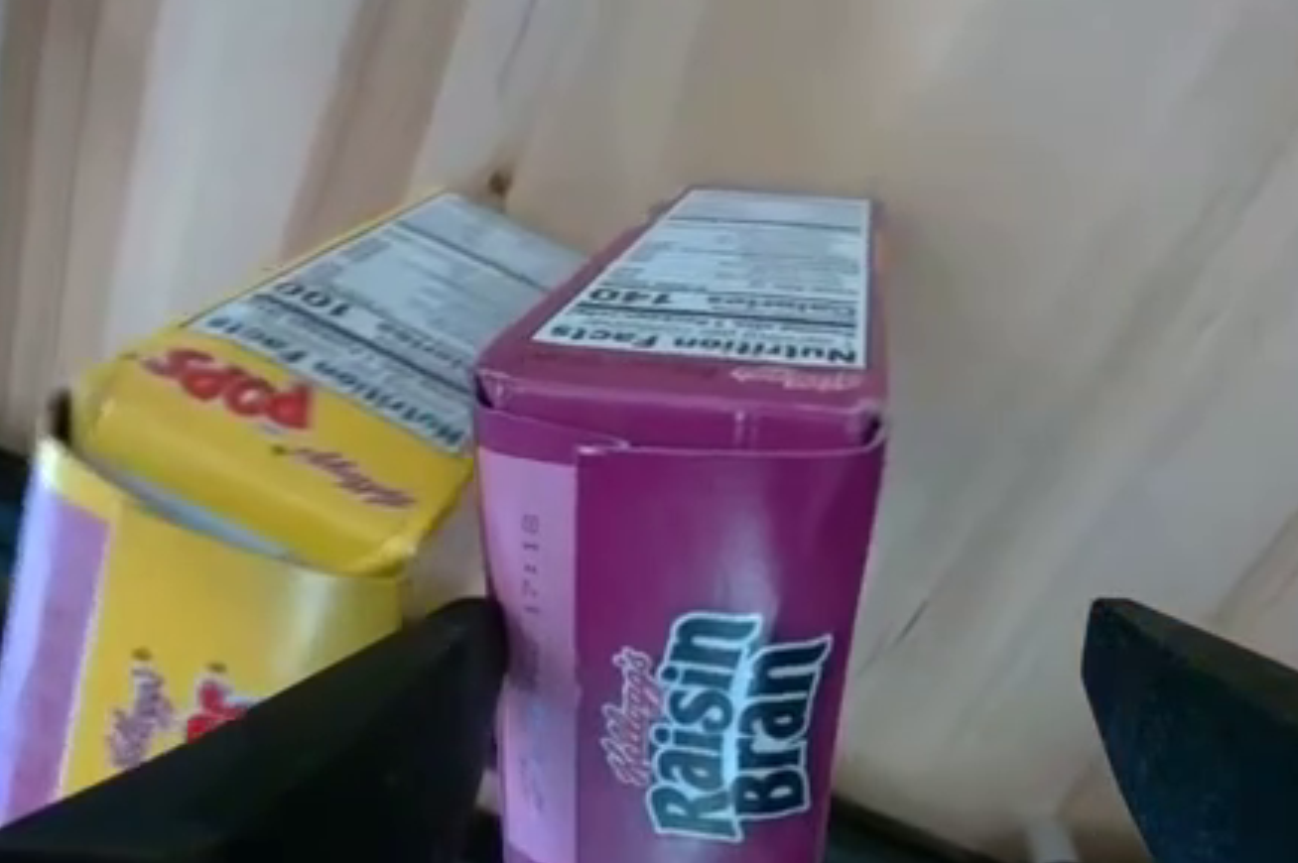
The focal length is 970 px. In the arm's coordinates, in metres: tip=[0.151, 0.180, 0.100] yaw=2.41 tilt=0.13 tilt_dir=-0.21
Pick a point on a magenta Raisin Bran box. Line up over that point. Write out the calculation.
Magenta Raisin Bran box: pixel (698, 557)
Spot straight below the gripper: (806, 647)
Gap right in the picture: about -0.012 m
Gap up in the picture: about 0.012 m
Picture right, in the arm's axes = (cos(yaw), sin(yaw)) = (cos(2.41), sin(2.41)) = (-0.744, 0.668)
Picture up, in the arm's axes = (-sin(yaw), cos(yaw)) = (-0.668, -0.744)
Move = gap right * picture right + gap up * picture up = -0.012 * (-0.744, 0.668) + 0.012 * (-0.668, -0.744) = (0.001, -0.017) m
Target = tip + move = (0.151, 0.180) + (0.001, -0.017) = (0.152, 0.163) m
Length of the move = sqrt(0.001^2 + (-0.017)^2) = 0.017 m
Already lined up (within 0.02 m)? 0.017 < 0.02, so yes
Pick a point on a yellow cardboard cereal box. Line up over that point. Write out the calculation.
Yellow cardboard cereal box: pixel (233, 578)
Spot straight below the gripper: (806, 647)
Gap right in the picture: about -0.061 m
Gap up in the picture: about 0.011 m
Picture right, in the arm's axes = (cos(yaw), sin(yaw)) = (cos(2.41), sin(2.41)) = (-0.744, 0.668)
Picture up, in the arm's axes = (-sin(yaw), cos(yaw)) = (-0.668, -0.744)
Move = gap right * picture right + gap up * picture up = -0.061 * (-0.744, 0.668) + 0.011 * (-0.668, -0.744) = (0.038, -0.049) m
Target = tip + move = (0.151, 0.180) + (0.038, -0.049) = (0.189, 0.131) m
Length of the move = sqrt(0.038^2 + (-0.049)^2) = 0.062 m
Already lined up (within 0.02 m)? 0.062 >= 0.02, so no
